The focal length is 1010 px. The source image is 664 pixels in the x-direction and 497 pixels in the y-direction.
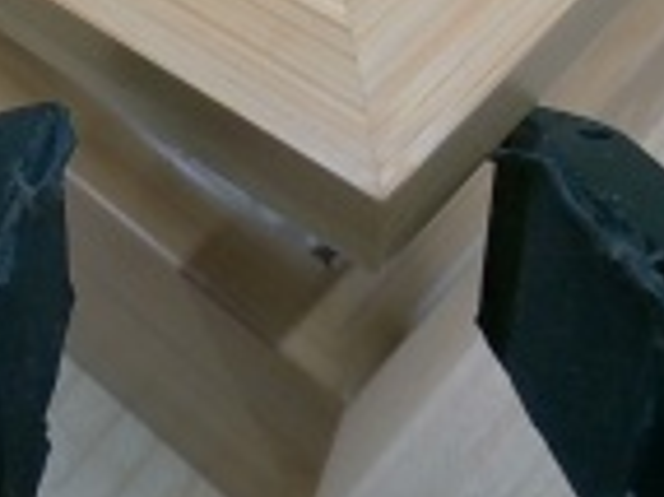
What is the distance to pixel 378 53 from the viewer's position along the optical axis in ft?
0.291

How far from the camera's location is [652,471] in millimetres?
84

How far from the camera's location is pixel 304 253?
0.118 metres

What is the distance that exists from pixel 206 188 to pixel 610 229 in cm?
5.1

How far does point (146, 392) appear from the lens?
0.165m

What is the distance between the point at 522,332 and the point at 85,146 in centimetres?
5.1

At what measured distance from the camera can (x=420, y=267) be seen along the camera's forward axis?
10.6cm

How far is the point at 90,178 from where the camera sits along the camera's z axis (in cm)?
10.9

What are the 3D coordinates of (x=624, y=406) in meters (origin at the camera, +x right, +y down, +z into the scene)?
(0.023, 0.013, 0.085)

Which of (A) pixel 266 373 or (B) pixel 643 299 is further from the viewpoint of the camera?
(A) pixel 266 373

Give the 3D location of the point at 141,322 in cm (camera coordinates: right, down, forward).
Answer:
(-2.6, 1.0, 13.4)

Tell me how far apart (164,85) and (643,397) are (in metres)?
0.047

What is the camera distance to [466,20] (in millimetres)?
91

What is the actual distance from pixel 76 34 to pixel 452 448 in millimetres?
120

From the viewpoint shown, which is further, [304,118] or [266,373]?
[266,373]

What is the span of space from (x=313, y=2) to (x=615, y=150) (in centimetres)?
3.1

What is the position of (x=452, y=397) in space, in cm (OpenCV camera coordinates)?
(2.2, 2.7, 19.1)

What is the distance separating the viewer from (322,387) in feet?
0.368

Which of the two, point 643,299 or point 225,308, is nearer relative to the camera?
point 643,299

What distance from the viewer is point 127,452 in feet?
0.589

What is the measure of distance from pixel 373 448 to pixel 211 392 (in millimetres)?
37
